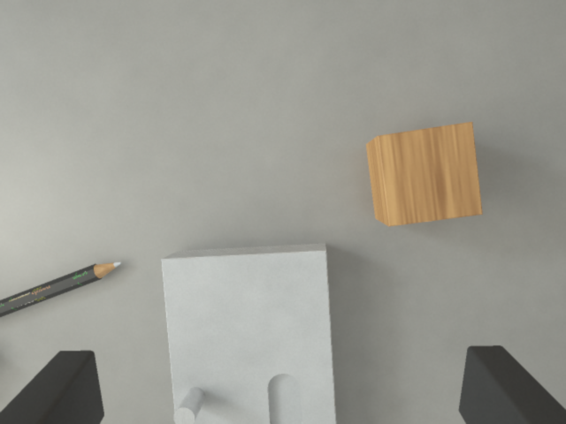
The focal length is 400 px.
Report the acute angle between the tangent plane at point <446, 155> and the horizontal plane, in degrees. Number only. 0
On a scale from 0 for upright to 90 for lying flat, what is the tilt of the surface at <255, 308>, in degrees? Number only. 90
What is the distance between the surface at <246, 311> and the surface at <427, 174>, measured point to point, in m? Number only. 0.113
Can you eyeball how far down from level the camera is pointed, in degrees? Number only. 84
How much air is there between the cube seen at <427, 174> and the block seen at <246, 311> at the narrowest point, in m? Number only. 0.031
